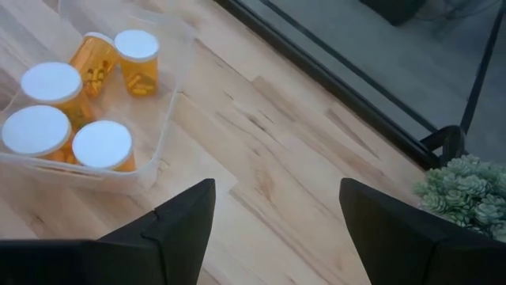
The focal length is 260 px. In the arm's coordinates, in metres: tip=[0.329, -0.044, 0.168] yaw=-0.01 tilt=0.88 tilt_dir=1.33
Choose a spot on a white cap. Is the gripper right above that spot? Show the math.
White cap: at (35, 130)
Going straight down, the gripper lands at: (216, 242)
Error right in the image: about -0.162 m
Error up in the image: about 0.071 m
Image right, in the arm's axes = (cos(yaw), sin(yaw)) = (cos(-0.01), sin(-0.01)) = (1.000, -0.010)
Image up, in the arm's axes = (-sin(yaw), cos(yaw)) = (0.010, 1.000)
Move = error right * image right + error up * image up = -0.162 * (1.000, -0.010) + 0.071 * (0.010, 1.000) = (-0.161, 0.073) m
Target = tip + move = (0.329, -0.044) + (-0.161, 0.073) = (0.168, 0.029) m
Distance to move = sqrt((-0.161)^2 + 0.073^2) = 0.177 m
Lined up (within 0.02 m)? 0.177 >= 0.02, so no
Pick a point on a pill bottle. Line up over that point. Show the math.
Pill bottle: at (136, 43)
Going straight down, the gripper lands at: (216, 242)
Error right in the image: about -0.110 m
Error up in the image: about 0.190 m
Image right, in the arm's axes = (cos(yaw), sin(yaw)) = (cos(-0.01), sin(-0.01)) = (1.000, -0.010)
Image up, in the arm's axes = (-sin(yaw), cos(yaw)) = (0.010, 1.000)
Move = error right * image right + error up * image up = -0.110 * (1.000, -0.010) + 0.190 * (0.010, 1.000) = (-0.108, 0.191) m
Target = tip + move = (0.329, -0.044) + (-0.108, 0.191) = (0.221, 0.147) m
Distance to move = sqrt((-0.108)^2 + 0.191^2) = 0.219 m
Lined up before moving (within 0.02 m)? 0.219 >= 0.02, so no
